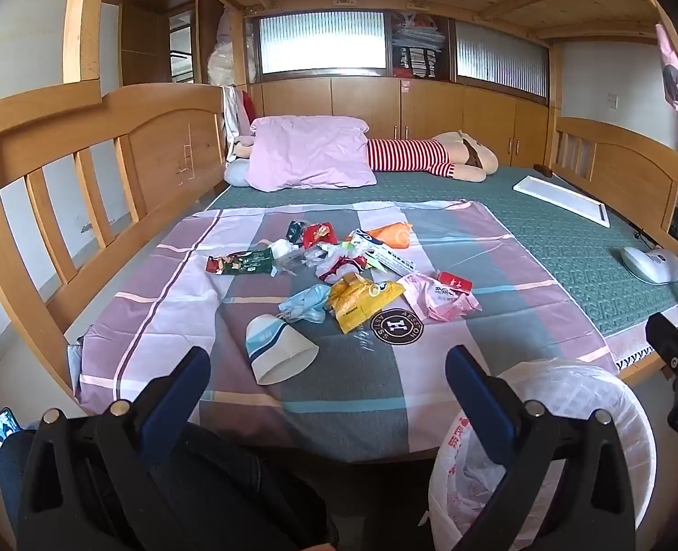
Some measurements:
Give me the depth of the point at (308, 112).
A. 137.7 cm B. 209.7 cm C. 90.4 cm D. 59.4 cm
A
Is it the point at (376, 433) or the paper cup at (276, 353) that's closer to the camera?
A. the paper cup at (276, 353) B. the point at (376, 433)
B
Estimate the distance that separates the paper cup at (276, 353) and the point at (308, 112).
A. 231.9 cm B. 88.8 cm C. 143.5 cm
C
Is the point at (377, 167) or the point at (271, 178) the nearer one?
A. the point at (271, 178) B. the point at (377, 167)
A
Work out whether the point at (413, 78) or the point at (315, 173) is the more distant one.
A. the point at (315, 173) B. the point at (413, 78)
B
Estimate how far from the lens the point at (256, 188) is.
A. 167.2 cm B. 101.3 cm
B
